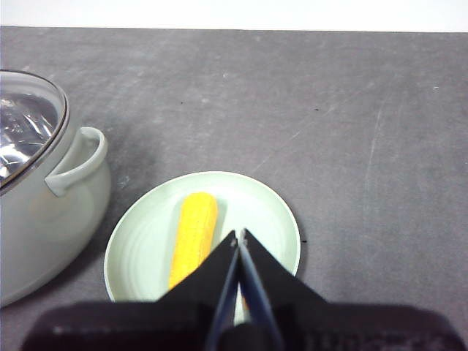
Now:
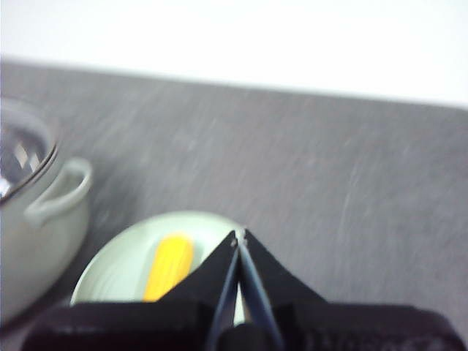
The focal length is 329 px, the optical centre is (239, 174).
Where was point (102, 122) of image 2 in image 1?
[111, 84]
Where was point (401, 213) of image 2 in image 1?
[432, 154]
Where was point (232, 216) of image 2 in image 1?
[253, 171]
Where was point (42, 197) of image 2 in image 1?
[61, 164]
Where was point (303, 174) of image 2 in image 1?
[325, 121]
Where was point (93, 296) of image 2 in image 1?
[125, 256]
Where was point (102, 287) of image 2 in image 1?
[132, 245]
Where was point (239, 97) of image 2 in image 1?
[250, 45]
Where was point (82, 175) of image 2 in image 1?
[97, 140]
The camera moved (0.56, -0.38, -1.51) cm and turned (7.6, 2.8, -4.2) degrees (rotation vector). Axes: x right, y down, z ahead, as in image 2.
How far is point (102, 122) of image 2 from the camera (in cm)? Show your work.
Same point in image 1: (111, 84)
Lens distortion: small
Corrected for the turn = (111, 84) rotated by (-7.6, -2.8, 4.2) degrees = (101, 119)
Disparity in y = 119 − 122 = -3 px, too small to triangulate
Depth by eye ≈ 65.8 cm
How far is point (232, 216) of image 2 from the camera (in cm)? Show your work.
Same point in image 1: (253, 171)
Lens distortion: small
Corrected for the turn = (253, 171) rotated by (-7.6, -2.8, 4.2) degrees = (236, 215)
Disparity in x = 236 − 232 = 4 px, too small to triangulate
Depth by eye ≈ 45.9 cm
